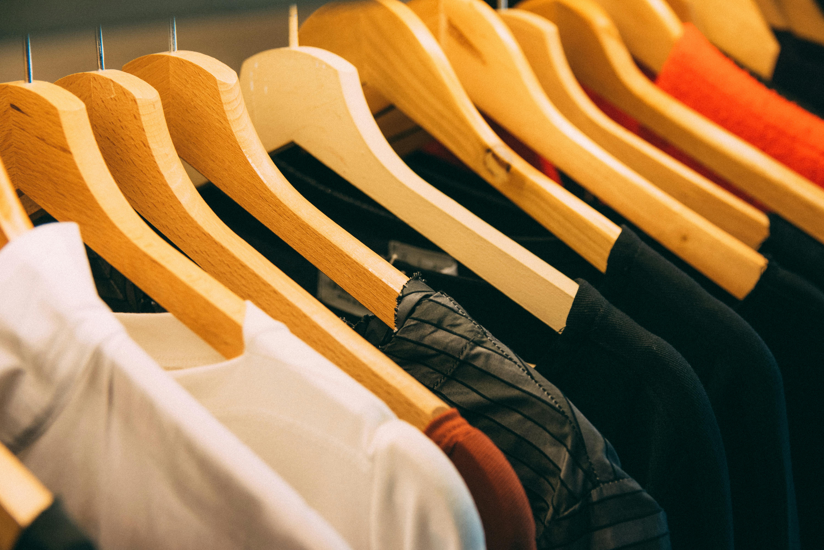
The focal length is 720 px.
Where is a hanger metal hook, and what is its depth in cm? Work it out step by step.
Location: (27, 58)
Opposite edges: (26, 34), (29, 83)
Span in the image = √((29 - 26)² + (83 - 34)²) = 49 px
True span ≈ 1.8 cm
Distance from the camera = focal length · true span / span in the image = 720 · 1.8 / 49 = 26.4 cm
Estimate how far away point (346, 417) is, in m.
0.209
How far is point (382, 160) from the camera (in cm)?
32.0
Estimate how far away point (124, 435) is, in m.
0.205
